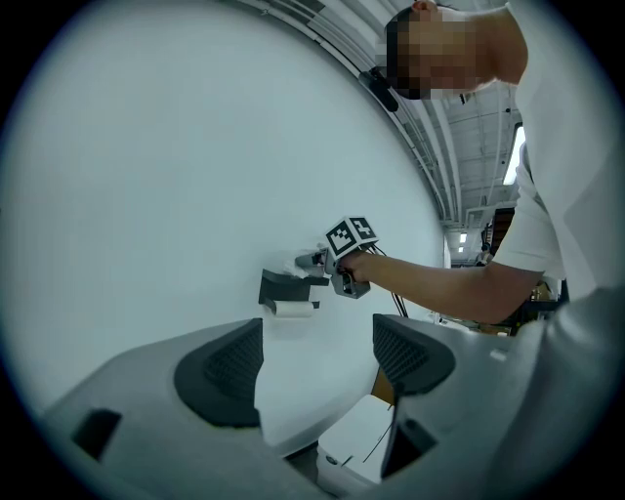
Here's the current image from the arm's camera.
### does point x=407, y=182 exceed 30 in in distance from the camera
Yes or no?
Yes

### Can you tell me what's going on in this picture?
A person in a white shirt is holding a gripper device topped with a black-and-white marker cube up to a dark holder with a white roll on a pale wall, seen from between the jaws of another gripper.

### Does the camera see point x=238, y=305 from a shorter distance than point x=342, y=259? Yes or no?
No

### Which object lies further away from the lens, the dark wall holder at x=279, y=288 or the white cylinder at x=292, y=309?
dark wall holder

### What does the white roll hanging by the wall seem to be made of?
Paper, by the look of it

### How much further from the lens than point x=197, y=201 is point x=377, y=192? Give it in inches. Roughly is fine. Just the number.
21

